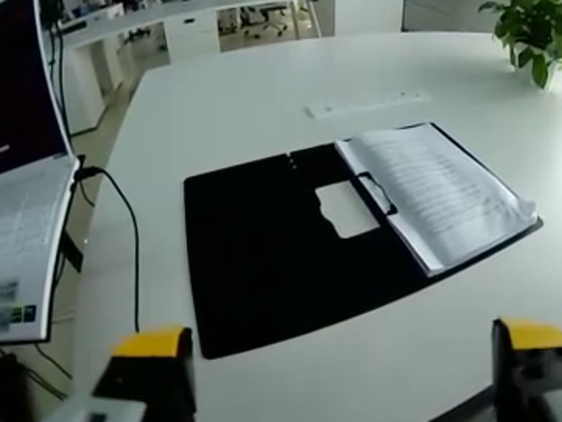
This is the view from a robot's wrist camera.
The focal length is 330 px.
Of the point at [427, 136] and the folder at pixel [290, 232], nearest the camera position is the folder at pixel [290, 232].
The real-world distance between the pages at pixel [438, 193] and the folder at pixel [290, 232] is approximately 221mm.
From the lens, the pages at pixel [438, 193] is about 438mm away.
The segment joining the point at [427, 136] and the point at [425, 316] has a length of 366mm.
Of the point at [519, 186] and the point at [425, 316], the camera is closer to the point at [425, 316].
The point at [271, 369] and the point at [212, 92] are 710mm apart.
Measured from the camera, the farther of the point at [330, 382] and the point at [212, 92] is the point at [212, 92].
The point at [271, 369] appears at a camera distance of 309mm.
